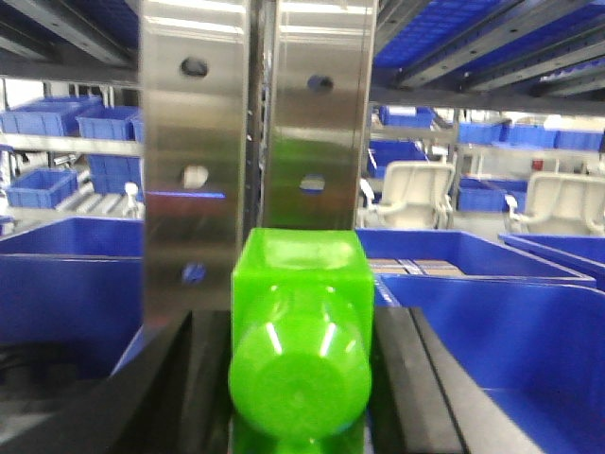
> Work out how far the bright green block seen at [301, 341] is from the camera's viewpoint.
A) 2 inches B) 4 inches
B
> Please compute the straight-line distance between the point at [177, 39] and the point at [258, 204].
A) 6 inches B) 4 inches
B
> Quick one: depth of the point at [545, 189]?
A) 132 inches B) 87 inches
B
